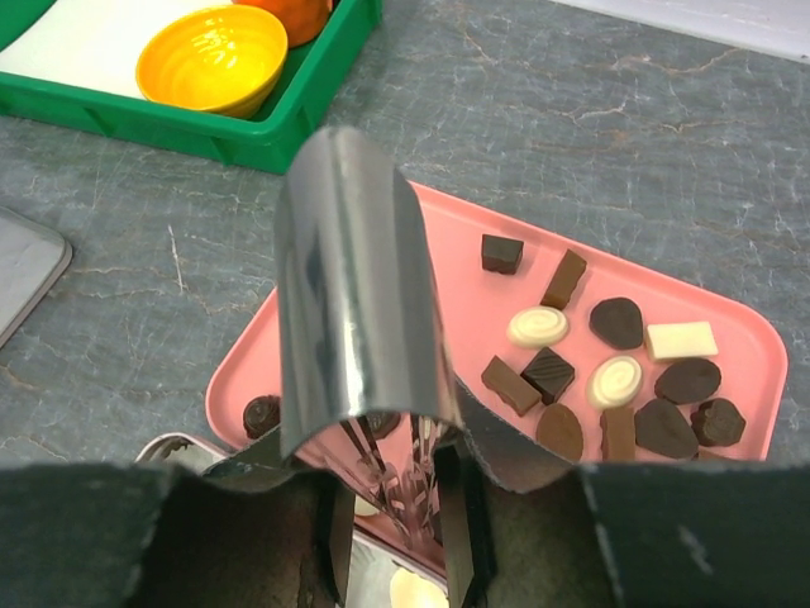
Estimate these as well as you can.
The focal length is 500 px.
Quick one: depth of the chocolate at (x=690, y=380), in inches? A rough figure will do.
Somewhere near 11 inches.
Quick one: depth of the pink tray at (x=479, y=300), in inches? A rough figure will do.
Somewhere near 13 inches.
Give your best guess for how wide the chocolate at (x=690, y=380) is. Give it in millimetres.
roughly 35 millimetres
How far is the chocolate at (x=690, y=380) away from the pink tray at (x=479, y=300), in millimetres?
The distance is about 132 millimetres.
